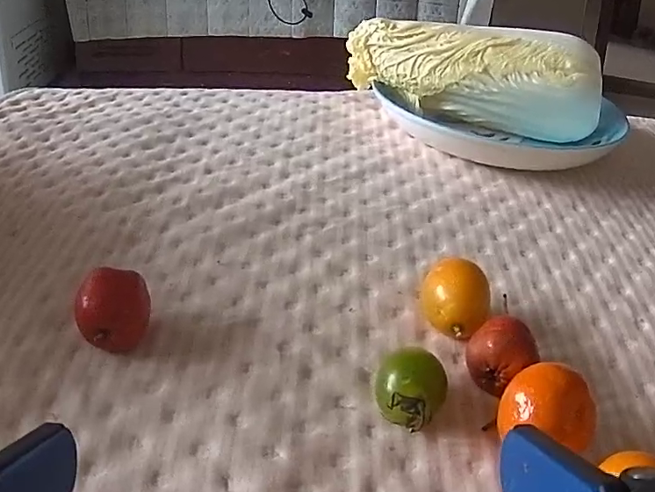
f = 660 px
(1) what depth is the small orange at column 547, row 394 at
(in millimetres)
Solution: It's 210 millimetres away.
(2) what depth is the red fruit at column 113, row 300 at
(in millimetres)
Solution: It's 264 millimetres away.
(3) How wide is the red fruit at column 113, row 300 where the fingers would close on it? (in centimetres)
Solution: I'd say 3.2 centimetres.
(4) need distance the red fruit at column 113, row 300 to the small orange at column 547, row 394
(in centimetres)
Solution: Estimated: 17.2 centimetres.
